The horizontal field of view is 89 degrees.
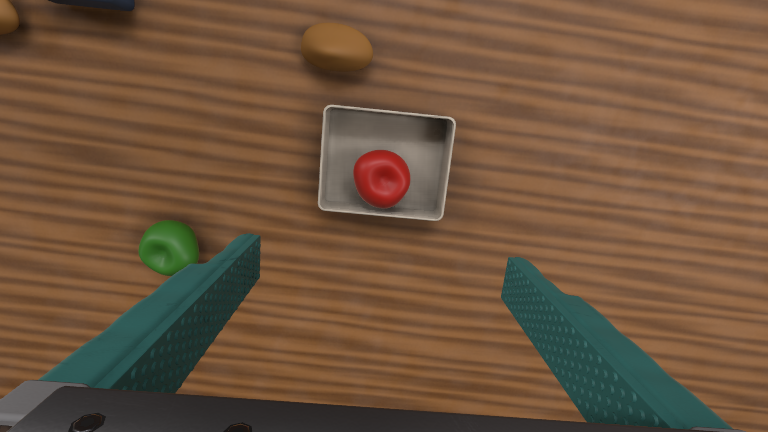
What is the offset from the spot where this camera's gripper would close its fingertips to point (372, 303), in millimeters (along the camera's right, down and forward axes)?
(-17, 103, 373)

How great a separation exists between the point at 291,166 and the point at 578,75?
39.5cm

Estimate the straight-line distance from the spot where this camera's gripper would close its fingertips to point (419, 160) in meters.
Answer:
0.339

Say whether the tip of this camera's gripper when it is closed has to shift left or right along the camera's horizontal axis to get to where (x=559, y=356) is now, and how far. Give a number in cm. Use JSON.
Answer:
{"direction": "right", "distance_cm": 6.5}

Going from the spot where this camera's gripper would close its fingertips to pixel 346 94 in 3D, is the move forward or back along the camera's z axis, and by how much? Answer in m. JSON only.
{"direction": "forward", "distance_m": 0.301}

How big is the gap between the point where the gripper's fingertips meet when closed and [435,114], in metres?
0.355

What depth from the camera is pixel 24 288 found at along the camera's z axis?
1.853 feet

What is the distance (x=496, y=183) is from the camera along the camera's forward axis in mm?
539

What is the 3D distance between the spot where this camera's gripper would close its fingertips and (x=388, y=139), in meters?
0.338

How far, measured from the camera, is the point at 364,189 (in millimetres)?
483

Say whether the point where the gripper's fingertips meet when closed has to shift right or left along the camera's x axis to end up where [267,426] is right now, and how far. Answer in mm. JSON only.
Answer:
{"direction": "left", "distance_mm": 20}

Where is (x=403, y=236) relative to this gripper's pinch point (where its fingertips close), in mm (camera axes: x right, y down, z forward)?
(28, 2, 349)

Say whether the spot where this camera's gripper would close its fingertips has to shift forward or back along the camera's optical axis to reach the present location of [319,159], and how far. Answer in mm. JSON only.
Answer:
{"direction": "forward", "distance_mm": 321}

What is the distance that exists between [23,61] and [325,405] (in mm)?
651

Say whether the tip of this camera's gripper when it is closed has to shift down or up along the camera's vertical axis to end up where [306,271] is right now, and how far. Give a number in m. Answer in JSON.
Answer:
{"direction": "down", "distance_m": 0.053}

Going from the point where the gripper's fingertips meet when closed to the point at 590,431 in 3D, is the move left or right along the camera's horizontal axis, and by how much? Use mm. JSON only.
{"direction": "right", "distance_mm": 39}

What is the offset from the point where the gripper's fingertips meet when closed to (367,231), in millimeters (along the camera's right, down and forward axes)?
(-23, -5, 346)

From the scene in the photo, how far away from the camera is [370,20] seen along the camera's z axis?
48.7 cm

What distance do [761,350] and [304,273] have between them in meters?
0.717

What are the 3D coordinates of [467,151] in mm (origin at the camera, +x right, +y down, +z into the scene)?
(113, -87, 528)
